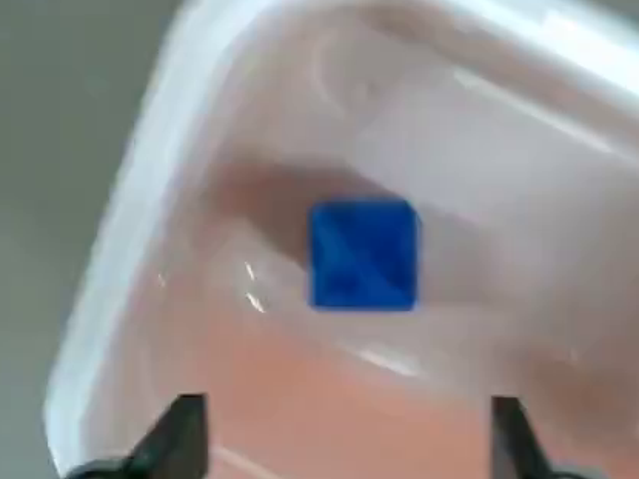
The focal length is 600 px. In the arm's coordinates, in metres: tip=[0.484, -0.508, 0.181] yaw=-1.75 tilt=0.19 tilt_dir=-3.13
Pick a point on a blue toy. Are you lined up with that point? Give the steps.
Blue toy: pixel (364, 254)
Going straight down, the gripper lands at: (360, 227)
Offset right in the image ≈ 0.002 m
Offset up in the image ≈ -0.015 m
Image right, in the arm's axes = (cos(yaw), sin(yaw)) = (cos(-1.75), sin(-1.75)) = (-0.178, -0.984)
Image up, in the arm's axes = (-sin(yaw), cos(yaw)) = (0.984, -0.178)
Move = offset right × image right + offset up × image up = 0.002 × (-0.178, -0.984) + (-0.015) × (0.984, -0.178) = (-0.015, 0.001) m
Goal = tip + move = (0.484, -0.508) + (-0.015, 0.001) = (0.469, -0.507) m
Distance to move = √((-0.015)² + 0.001²) = 0.015 m
Lined up (within 0.02 m)? 0.015 < 0.02, so yes
